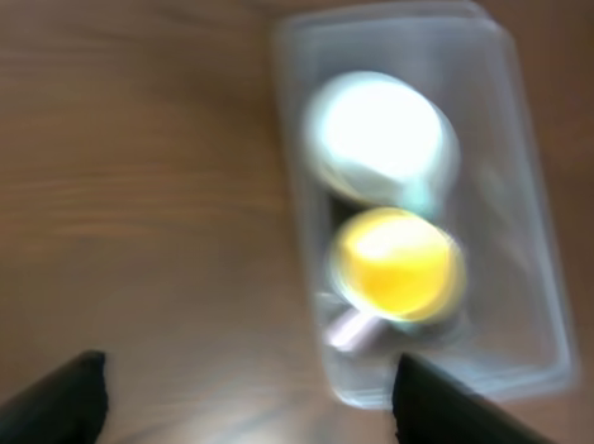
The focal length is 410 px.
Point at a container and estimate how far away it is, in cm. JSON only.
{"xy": [433, 43], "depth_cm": 39.1}
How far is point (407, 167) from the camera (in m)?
0.375
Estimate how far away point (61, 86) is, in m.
0.439
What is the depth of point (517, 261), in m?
0.421
